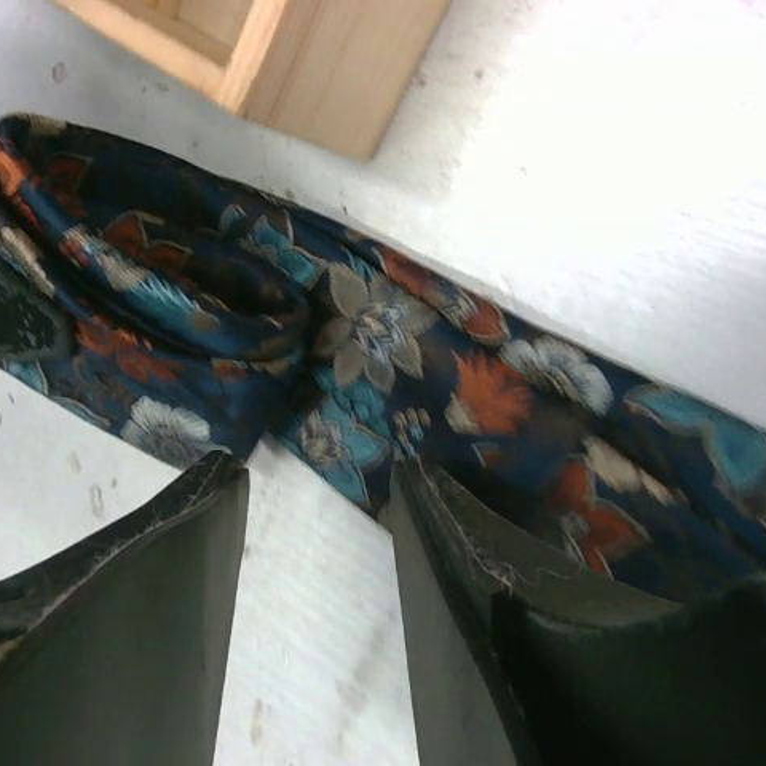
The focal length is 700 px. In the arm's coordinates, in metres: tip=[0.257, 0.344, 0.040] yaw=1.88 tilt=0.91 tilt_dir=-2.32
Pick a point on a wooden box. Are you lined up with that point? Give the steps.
Wooden box: pixel (304, 64)
Spot straight below the gripper: (365, 448)
Error right in the picture ≈ 0.001 m
Error up in the picture ≈ 0.081 m
Picture right, in the arm's axes = (cos(yaw), sin(yaw)) = (cos(1.88), sin(1.88)) = (-0.304, 0.953)
Picture up, in the arm's axes = (-sin(yaw), cos(yaw)) = (-0.953, -0.304)
Move = error right * picture right + error up * picture up = 0.001 * (-0.304, 0.953) + 0.081 * (-0.953, -0.304) = (-0.077, -0.024) m
New position = tip + move = (0.257, 0.344) + (-0.077, -0.024) = (0.180, 0.320) m
Length of the move = sqrt((-0.077)^2 + (-0.024)^2) = 0.081 m
Lined up (within 0.02 m)? 0.081 >= 0.02, so no
